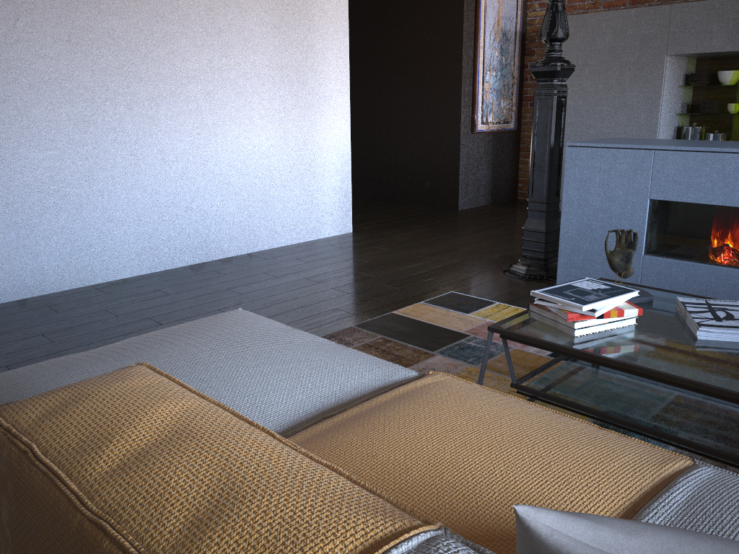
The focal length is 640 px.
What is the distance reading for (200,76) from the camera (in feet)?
13.8

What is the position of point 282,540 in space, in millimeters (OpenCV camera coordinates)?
(-86, 257, 633)

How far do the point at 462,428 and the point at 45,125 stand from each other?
326 centimetres

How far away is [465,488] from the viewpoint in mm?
1110

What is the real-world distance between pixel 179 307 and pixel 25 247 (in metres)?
0.99

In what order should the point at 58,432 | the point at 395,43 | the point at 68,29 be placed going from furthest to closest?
1. the point at 395,43
2. the point at 68,29
3. the point at 58,432

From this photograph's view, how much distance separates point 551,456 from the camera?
121cm

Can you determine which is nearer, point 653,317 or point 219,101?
point 653,317

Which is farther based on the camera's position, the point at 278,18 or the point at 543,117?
the point at 278,18

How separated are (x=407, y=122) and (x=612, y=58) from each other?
2.11 meters

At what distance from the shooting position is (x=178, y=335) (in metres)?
1.93

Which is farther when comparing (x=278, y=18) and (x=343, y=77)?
(x=343, y=77)

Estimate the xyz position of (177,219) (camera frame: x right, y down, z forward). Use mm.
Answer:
(-1285, -411, 4276)

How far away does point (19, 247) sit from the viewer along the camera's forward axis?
11.8 ft

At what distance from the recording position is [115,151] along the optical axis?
390cm

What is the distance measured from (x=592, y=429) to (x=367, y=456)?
1.69 ft

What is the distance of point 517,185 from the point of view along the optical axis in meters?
7.24

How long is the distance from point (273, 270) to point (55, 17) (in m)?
1.90

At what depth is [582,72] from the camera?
575cm

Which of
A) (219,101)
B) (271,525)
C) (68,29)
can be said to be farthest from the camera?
(219,101)

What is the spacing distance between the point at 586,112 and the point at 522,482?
5315 mm

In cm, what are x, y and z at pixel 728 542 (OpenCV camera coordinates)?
(39, 28, 69)

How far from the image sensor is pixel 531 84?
271 inches
